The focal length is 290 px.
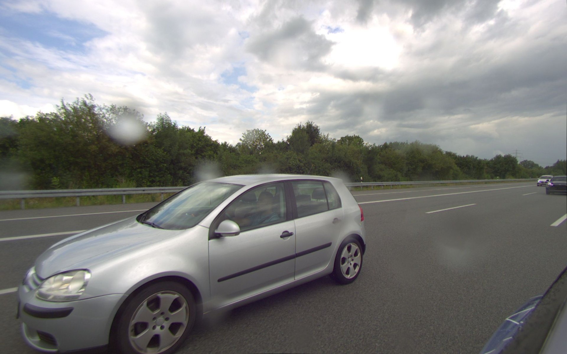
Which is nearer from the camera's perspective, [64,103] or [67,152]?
[67,152]

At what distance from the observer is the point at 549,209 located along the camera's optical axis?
12.3m

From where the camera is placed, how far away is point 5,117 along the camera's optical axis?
2333 cm

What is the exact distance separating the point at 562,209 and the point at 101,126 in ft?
90.7

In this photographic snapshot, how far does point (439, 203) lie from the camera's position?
1476 cm

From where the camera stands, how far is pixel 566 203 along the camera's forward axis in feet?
49.2

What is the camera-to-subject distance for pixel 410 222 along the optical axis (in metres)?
9.03

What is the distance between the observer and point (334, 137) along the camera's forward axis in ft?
134

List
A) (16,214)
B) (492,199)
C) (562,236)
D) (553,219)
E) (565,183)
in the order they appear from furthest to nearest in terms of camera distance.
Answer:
(565,183)
(492,199)
(16,214)
(553,219)
(562,236)

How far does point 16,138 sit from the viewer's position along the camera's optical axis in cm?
2217

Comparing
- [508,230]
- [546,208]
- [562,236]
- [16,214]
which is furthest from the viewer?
[546,208]

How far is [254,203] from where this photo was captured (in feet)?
15.2

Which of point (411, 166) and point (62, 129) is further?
point (411, 166)

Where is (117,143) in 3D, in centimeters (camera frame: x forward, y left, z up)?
(2301, 1272, 227)

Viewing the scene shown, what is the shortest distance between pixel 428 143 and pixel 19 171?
210ft

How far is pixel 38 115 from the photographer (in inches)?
814

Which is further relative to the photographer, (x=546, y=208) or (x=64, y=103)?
(x=64, y=103)

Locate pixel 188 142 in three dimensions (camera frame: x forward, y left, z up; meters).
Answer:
(33.73, 10.52, 3.51)

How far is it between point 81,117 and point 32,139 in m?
3.26

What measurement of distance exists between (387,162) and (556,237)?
169ft

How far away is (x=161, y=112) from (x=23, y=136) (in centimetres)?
1000

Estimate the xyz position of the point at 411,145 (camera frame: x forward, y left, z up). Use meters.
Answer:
(58.94, -26.58, 5.40)

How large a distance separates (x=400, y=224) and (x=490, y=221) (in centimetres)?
309
